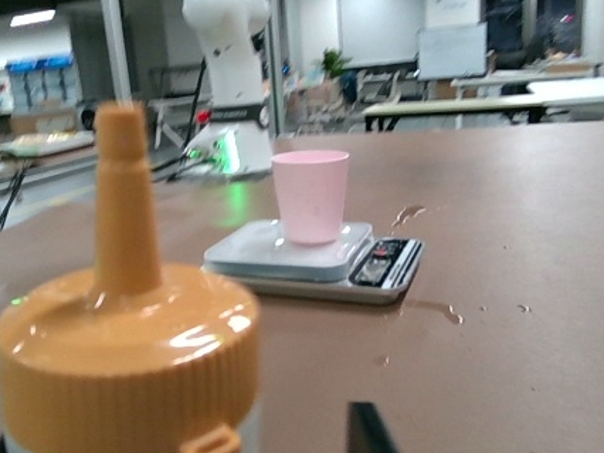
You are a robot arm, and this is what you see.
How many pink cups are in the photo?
There is one pink cup.
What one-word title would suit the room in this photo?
Workshop
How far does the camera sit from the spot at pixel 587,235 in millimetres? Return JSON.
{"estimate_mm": 639}
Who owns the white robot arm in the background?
The photo can't tell us who owns the robot arm.
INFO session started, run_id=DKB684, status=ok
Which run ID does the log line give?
DKB684
